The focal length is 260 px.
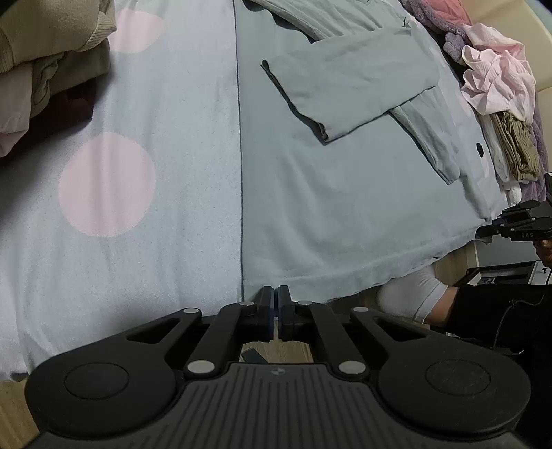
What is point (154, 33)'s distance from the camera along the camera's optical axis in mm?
163

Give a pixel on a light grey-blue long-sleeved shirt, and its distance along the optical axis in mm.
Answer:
(327, 207), 213 mm

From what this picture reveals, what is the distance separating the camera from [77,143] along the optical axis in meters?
0.130

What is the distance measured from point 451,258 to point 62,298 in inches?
57.66

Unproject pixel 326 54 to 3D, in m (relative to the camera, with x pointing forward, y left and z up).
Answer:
(0.229, -0.052, 0.192)

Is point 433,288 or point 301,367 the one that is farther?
point 433,288

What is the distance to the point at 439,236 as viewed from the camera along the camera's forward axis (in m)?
0.288

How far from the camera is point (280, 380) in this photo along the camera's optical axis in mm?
58

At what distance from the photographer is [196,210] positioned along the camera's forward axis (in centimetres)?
16.7

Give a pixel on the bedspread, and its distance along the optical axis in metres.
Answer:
(138, 241), 0.147 metres

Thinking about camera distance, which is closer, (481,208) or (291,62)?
(291,62)

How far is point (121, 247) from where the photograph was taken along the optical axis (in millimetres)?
142

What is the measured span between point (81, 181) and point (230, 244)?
11.4 cm

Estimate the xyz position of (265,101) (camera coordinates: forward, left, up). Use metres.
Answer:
(0.200, 0.011, 0.111)

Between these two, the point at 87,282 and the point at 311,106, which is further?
the point at 311,106

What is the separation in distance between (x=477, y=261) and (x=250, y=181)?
1.617 m

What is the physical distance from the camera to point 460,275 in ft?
3.863

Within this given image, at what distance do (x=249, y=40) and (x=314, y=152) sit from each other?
0.440ft

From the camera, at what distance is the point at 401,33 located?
0.340m
